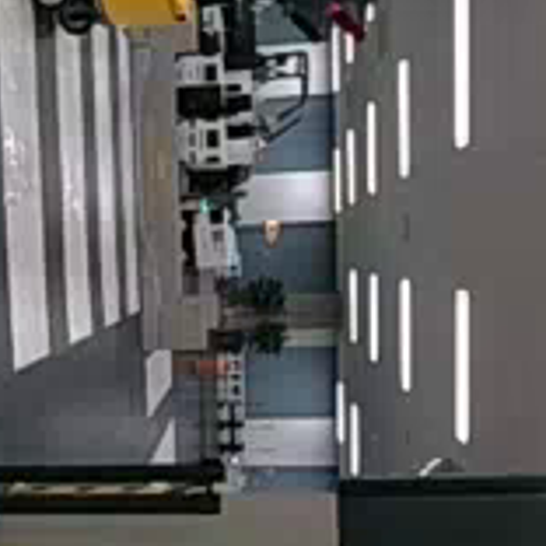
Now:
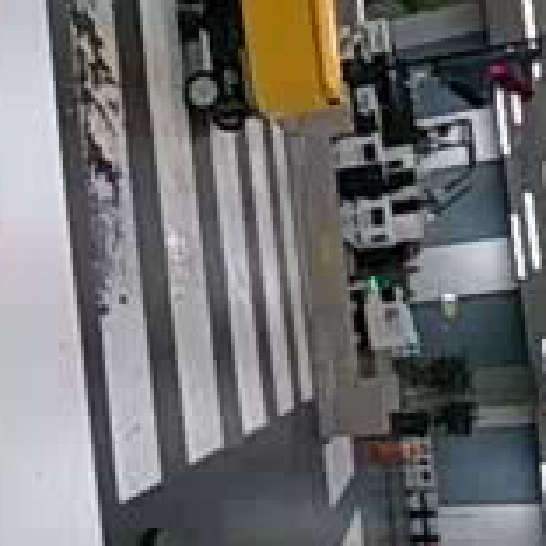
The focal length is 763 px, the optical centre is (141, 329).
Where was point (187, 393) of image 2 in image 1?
[16, 300]
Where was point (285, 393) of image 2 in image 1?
[112, 305]
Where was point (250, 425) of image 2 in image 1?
[76, 334]
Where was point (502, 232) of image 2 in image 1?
[325, 165]
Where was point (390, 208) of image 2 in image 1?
[225, 131]
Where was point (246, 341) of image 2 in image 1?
[78, 251]
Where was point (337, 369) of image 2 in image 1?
[163, 285]
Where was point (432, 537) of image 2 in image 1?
[237, 445]
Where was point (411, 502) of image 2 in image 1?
[221, 413]
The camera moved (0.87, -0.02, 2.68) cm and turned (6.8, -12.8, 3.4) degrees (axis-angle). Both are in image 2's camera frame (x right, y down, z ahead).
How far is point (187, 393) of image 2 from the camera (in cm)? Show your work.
Same point in image 1: (16, 300)
Lens distortion: small
Without the rotation = (16, 300) rotated by (-6.8, 12.8, -3.4) degrees = (189, 393)
Parallax in x = 189 - 187 = 2 px, too small to triangulate
Estimated depth ≈ 320.3 cm
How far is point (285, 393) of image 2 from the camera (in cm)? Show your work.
Same point in image 1: (112, 305)
Lens distortion: small
Without the rotation = (112, 305) rotated by (-6.8, 12.8, -3.4) degrees = (286, 393)
Parallax in x = 286 - 285 = 1 px, too small to triangulate
Estimated depth ≈ 518.3 cm
